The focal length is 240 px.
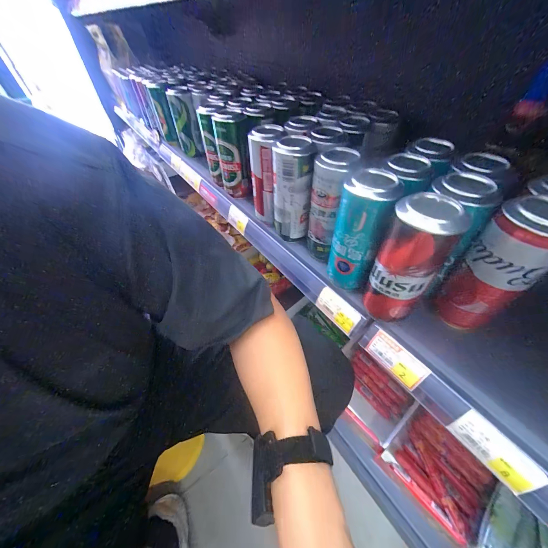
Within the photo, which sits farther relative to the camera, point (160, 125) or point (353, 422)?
point (160, 125)

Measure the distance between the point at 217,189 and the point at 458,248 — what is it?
50.0 centimetres

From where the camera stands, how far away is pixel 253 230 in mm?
505

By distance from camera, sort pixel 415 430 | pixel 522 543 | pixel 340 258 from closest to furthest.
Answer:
pixel 340 258 → pixel 522 543 → pixel 415 430

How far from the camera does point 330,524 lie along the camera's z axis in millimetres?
182

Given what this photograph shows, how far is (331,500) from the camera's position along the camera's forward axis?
190 mm

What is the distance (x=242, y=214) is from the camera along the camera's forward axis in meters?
0.524

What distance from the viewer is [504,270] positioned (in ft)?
0.779

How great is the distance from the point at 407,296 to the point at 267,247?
0.912 feet

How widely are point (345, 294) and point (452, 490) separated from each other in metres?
0.489

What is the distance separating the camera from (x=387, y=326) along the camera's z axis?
1.073 feet

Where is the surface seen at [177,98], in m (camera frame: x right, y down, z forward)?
(-0.241, -0.438, 0.604)

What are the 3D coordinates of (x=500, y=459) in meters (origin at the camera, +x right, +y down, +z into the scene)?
(0.230, 0.189, 0.246)

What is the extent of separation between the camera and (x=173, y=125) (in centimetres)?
71.4

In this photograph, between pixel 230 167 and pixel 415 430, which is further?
pixel 415 430

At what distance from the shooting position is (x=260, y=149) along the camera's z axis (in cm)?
36.9

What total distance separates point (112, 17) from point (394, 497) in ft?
5.634

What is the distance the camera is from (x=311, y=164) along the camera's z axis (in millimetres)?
333

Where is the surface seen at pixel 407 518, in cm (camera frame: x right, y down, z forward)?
(27.5, 50.3, 49.9)

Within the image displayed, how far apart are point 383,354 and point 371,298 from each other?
8.1 cm

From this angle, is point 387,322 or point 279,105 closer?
point 387,322

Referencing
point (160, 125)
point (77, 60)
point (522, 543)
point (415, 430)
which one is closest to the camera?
point (522, 543)

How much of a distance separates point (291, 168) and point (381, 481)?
0.671m
